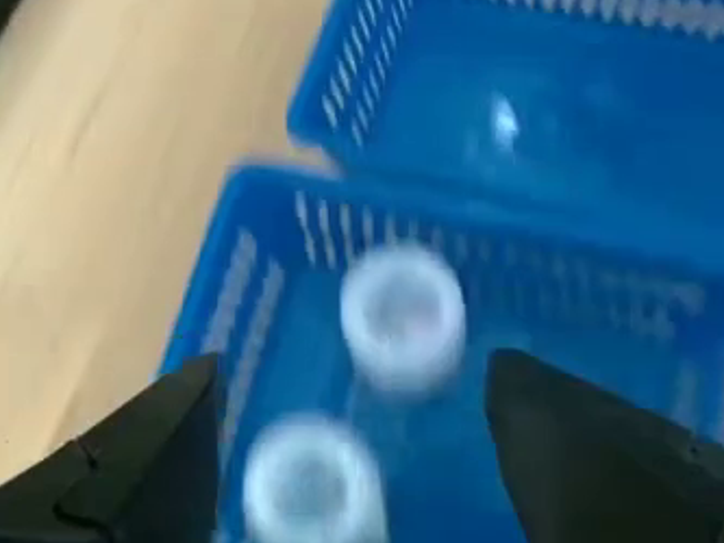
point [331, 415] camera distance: 23.0 centimeters
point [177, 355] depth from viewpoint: 18.5 centimeters
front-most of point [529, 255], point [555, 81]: point [529, 255]
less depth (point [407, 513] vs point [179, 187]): point [407, 513]
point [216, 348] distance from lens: 20.1 centimeters
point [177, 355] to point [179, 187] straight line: 9.7 centimeters
